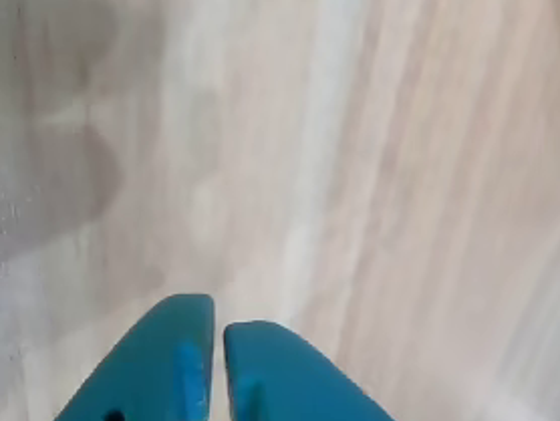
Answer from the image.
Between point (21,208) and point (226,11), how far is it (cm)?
Approximately 5.5 cm.
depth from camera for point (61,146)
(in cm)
The depth is 12.3 cm.
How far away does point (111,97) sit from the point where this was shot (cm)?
Somewhere near 12.6 cm.
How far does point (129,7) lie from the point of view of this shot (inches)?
Point (129,7) sits about 4.7 in away.
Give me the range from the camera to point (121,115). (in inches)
Looks like 5.1 in.
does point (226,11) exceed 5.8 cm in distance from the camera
Yes.
